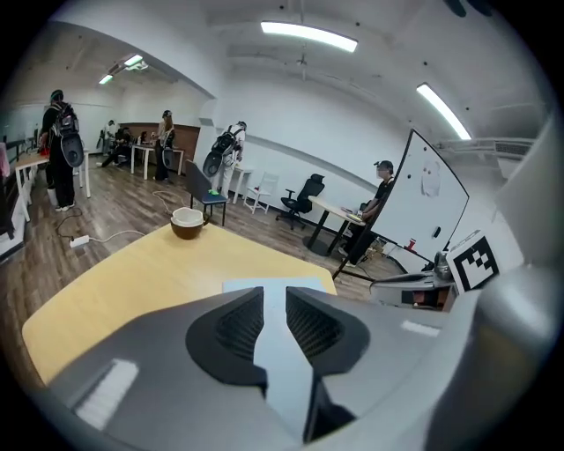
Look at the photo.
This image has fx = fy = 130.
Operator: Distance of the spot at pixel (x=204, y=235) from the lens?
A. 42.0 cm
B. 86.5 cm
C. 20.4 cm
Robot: A
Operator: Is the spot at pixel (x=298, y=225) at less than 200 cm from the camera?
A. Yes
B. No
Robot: B
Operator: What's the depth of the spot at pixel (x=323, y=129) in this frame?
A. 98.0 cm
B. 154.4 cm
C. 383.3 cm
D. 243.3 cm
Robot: D
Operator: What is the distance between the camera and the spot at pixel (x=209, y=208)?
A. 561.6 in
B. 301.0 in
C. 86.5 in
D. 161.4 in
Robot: C
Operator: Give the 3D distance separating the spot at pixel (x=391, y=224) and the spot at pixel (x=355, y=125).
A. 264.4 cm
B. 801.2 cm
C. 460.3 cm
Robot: A
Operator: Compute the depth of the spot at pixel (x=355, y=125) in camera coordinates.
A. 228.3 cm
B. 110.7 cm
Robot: A
